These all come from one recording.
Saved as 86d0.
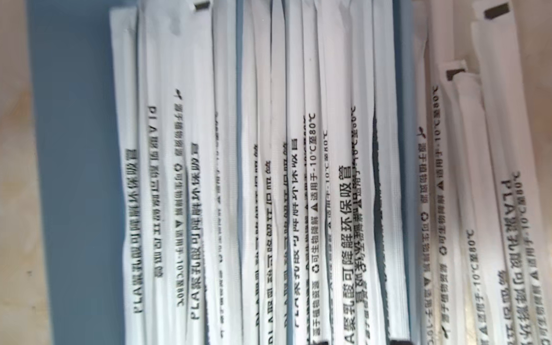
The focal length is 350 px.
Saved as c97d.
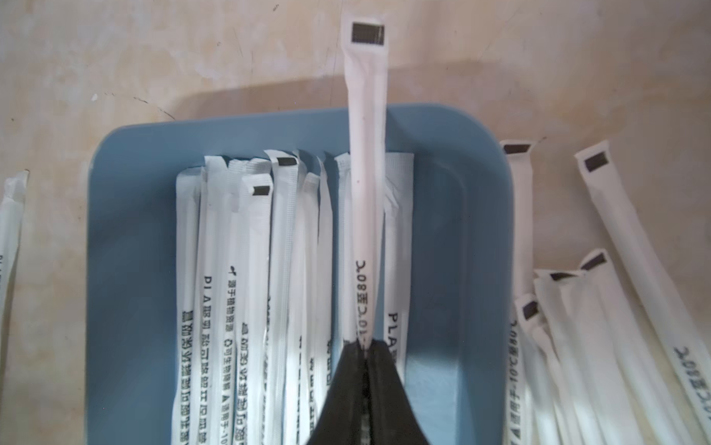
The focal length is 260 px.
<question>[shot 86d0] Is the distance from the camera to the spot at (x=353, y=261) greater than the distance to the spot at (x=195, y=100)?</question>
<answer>no</answer>
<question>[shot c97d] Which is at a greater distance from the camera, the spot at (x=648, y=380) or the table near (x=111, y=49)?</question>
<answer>the table near (x=111, y=49)</answer>
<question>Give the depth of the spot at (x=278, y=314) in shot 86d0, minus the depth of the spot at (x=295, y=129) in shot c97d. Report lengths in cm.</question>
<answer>7.2 cm</answer>
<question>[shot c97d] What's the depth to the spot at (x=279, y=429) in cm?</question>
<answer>13.7 cm</answer>
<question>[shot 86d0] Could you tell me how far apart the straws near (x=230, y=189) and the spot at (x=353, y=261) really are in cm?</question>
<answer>7.4 cm</answer>
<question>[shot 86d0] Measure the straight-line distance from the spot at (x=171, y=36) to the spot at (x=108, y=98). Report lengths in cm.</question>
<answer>5.8 cm</answer>
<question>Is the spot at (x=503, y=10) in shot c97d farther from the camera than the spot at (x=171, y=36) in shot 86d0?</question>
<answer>no</answer>
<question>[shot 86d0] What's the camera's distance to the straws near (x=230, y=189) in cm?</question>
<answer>19.4 cm</answer>
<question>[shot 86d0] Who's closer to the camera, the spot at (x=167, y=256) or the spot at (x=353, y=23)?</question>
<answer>the spot at (x=353, y=23)</answer>
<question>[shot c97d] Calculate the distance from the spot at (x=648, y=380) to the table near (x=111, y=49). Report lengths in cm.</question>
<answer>34.9 cm</answer>
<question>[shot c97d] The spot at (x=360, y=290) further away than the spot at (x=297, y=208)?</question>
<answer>no</answer>
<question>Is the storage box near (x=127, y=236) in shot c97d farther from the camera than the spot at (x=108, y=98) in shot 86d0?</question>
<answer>no</answer>
